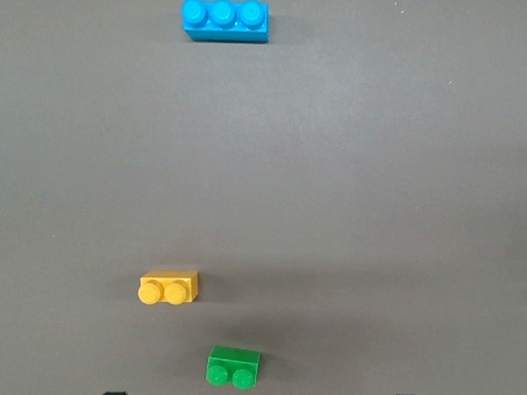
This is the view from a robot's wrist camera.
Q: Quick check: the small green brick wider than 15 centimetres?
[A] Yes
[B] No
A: B
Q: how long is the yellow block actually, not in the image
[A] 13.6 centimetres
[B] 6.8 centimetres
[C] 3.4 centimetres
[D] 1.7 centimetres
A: B
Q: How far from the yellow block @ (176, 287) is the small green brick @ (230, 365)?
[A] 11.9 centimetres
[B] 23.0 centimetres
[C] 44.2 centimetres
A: A
